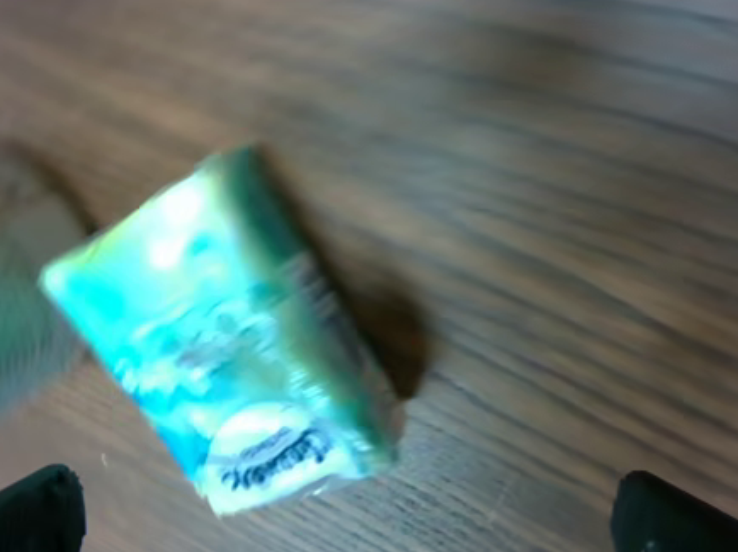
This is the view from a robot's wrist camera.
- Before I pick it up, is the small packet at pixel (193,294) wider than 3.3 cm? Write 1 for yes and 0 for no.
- 1
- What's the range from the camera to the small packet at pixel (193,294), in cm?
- The depth is 10.9 cm.
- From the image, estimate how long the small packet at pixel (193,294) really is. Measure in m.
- It measures roughly 0.070 m.
